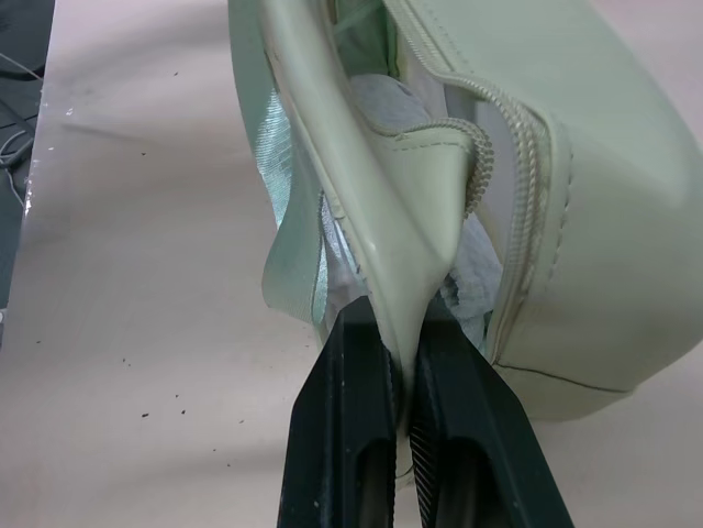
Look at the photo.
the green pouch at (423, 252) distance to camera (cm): 7.2
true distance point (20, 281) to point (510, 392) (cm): 27.4
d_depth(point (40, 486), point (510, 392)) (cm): 12.1
